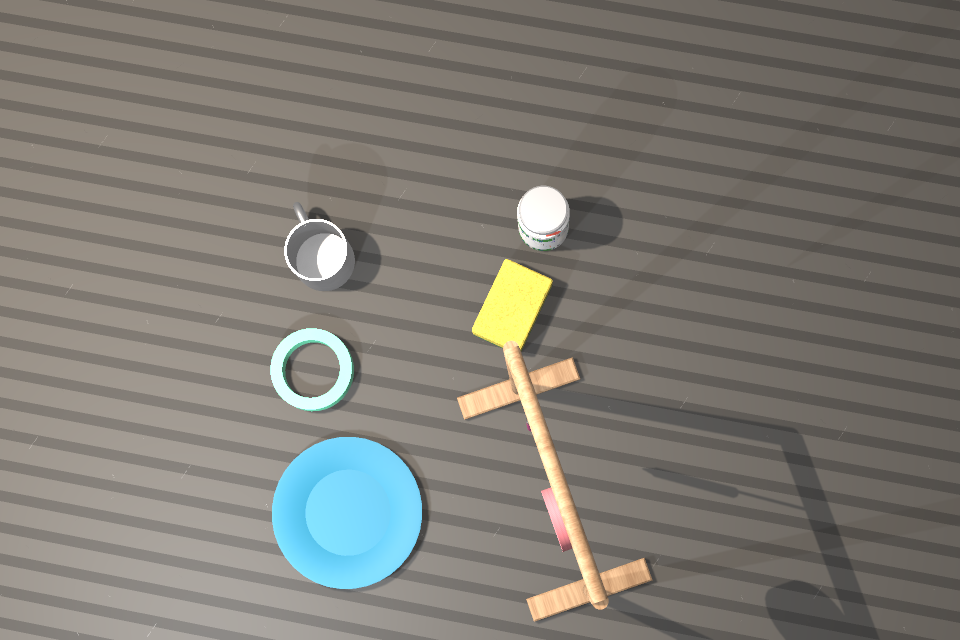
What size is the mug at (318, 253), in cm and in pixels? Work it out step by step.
Actual span ≈ 9.6 cm
Edges: (288, 235), (351, 274)
Span in pixels = √((351 - 288)² + (274 - 235)²) = 74 px
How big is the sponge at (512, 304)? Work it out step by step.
Actual span ≈ 10.8 cm
Edges: (494, 344), (529, 269)
Span in pixels = √((529 - 494)² + (344 - 269)²) = 83 px
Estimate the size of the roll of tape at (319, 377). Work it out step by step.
Actual span ≈ 11.0 cm
Edges: (283, 341), (341, 399)
Span in pixels = √((341 - 283)² + (399 - 341)²) = 82 px
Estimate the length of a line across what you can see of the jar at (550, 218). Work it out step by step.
Actual span ≈ 6.4 cm
Edges: (517, 218), (568, 218)
Span in pixels = 568 - 517 = 51 px
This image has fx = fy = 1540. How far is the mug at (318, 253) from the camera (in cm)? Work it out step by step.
Distance from the camera = focal length × actual span / span in pixels = 1540 × 9.6 / 74 = 199.8 cm
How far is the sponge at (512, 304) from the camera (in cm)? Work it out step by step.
Distance from the camera = focal length × actual span / span in pixels = 1540 × 10.8 / 83 = 200.4 cm
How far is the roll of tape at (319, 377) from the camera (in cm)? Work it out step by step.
Distance from the camera = focal length × actual span / span in pixels = 1540 × 11.0 / 82 = 206.6 cm
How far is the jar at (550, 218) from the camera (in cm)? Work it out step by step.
Distance from the camera = focal length × actual span / span in pixels = 1540 × 6.4 / 51 = 193.3 cm
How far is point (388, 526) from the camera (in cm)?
198.7
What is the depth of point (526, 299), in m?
1.990
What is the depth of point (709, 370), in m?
2.003
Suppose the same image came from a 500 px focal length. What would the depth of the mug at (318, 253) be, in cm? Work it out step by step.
Distance from the camera = focal length × actual span / span in pixels = 500 × 9.6 / 74 = 64.9 cm
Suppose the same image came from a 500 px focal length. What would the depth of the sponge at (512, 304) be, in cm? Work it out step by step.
Distance from the camera = focal length × actual span / span in pixels = 500 × 10.8 / 83 = 65.1 cm
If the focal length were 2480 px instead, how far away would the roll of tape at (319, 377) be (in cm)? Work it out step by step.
Distance from the camera = focal length × actual span / span in pixels = 2480 × 11.0 / 82 = 332.7 cm
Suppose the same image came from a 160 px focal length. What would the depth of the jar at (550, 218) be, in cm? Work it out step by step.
Distance from the camera = focal length × actual span / span in pixels = 160 × 6.4 / 51 = 20.1 cm
